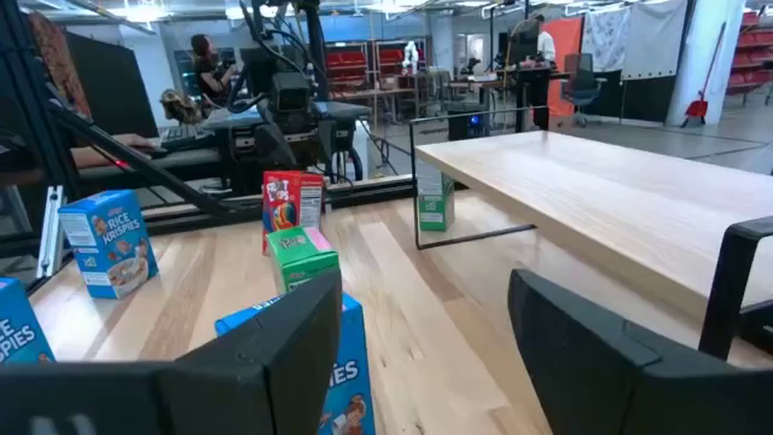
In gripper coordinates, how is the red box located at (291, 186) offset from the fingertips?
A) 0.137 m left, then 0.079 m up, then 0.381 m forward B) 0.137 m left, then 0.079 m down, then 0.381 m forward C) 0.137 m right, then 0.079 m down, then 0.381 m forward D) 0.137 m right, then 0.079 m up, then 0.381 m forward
B) 0.137 m left, then 0.079 m down, then 0.381 m forward
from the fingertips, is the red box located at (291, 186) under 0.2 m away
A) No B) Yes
A) No
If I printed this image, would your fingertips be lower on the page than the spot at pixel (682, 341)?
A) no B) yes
A) no
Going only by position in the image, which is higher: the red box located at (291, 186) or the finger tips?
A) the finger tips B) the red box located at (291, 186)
B) the red box located at (291, 186)
